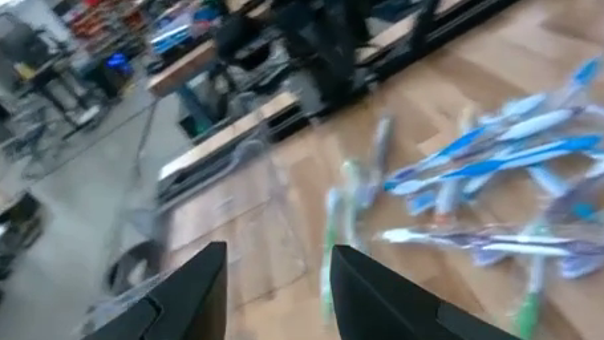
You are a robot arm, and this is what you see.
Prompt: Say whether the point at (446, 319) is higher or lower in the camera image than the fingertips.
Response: In the camera image, the point at (446, 319) appears lower than the fingertips.

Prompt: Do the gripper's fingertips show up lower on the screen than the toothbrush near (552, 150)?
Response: Yes.

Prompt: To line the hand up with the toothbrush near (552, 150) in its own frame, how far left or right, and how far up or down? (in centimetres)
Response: Shift 27 cm to the right and 4 cm down.

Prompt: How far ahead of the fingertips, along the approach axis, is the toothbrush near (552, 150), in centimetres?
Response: The toothbrush near (552, 150): 28 cm.

